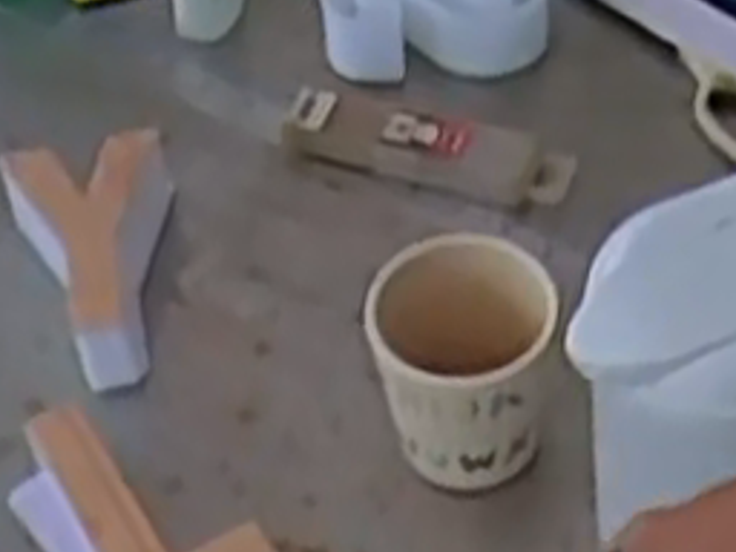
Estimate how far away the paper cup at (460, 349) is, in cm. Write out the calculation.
Edges: (460, 234), (460, 495)
Physical size ≈ 10.6 cm
Apparent size = 495 - 234 = 261 px
Focal length ≈ 1900 px
Depth = focal length · physical size / apparent size = 1900 · 10.6 / 261 = 77.2 cm
